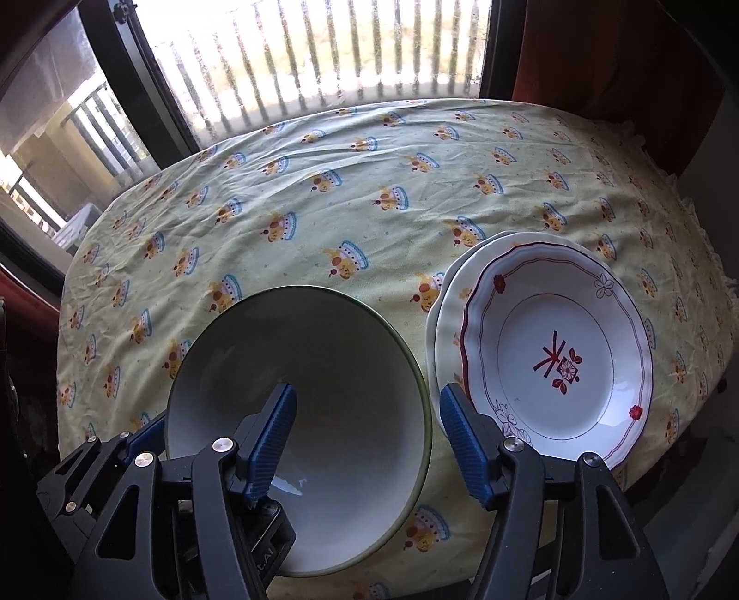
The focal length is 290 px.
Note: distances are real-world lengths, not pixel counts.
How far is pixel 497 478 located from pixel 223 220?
335 millimetres

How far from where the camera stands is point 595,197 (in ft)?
0.884

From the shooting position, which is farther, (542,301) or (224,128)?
(224,128)

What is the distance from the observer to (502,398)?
0.160 meters

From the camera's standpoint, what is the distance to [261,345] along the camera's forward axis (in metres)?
0.142

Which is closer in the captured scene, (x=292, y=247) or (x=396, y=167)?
(x=292, y=247)

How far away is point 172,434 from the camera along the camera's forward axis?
11.4 centimetres

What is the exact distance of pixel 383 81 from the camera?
1.506 metres

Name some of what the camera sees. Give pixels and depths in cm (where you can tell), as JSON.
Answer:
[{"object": "red curtain", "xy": [601, 56]}, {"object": "bowl", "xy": [324, 360], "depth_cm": 13.7}]

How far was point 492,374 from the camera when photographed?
0.165m

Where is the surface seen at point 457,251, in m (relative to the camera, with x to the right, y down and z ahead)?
(0.083, -0.059, 0.246)

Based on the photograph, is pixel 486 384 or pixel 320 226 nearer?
pixel 486 384

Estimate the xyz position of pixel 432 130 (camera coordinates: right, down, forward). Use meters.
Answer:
(0.092, -0.261, 0.330)

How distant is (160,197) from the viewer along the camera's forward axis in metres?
0.325

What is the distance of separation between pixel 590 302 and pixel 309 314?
219 mm

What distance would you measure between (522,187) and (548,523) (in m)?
0.350

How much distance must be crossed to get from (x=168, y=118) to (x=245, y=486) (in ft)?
2.225

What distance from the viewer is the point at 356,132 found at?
1.094 feet
